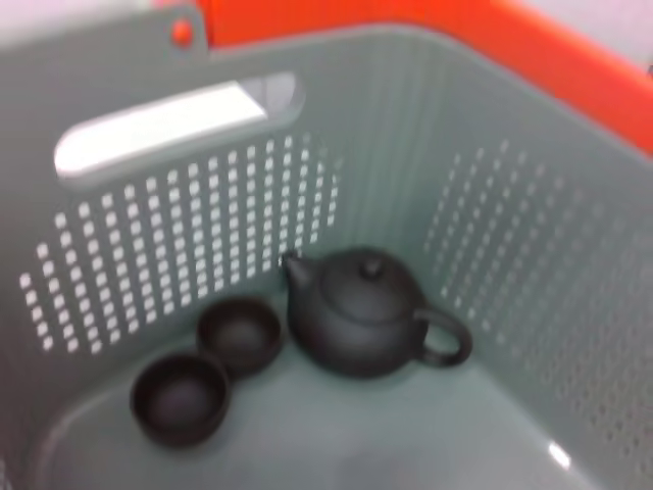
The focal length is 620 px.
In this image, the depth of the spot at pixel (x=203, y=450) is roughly 32 centimetres.
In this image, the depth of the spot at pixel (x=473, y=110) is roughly 30 centimetres.
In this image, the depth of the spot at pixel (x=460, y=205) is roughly 33 centimetres.
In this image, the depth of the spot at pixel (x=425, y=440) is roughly 34 centimetres.
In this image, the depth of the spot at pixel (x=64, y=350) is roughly 30 centimetres.
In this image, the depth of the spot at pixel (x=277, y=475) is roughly 32 centimetres.
